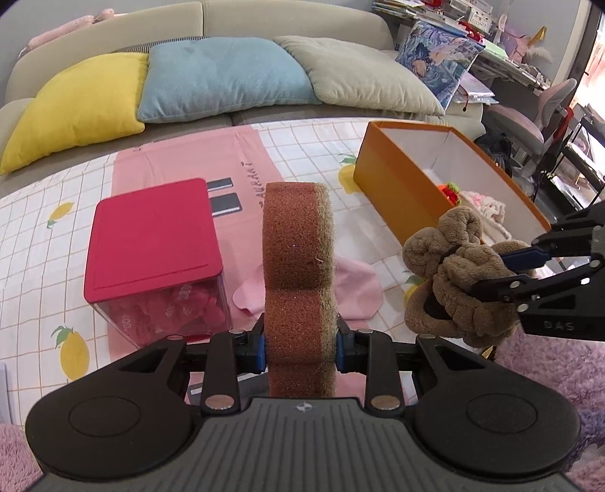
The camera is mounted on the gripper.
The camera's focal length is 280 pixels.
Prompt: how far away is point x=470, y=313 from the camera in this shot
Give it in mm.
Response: 191 millimeters

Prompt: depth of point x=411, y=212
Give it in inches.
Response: 14.4 inches

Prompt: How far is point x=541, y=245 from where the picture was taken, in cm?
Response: 16.3 centimeters

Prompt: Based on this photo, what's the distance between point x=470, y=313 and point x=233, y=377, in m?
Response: 0.191 meters

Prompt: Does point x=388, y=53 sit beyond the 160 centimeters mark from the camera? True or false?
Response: false

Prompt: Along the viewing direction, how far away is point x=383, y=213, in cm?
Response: 42.9 centimeters

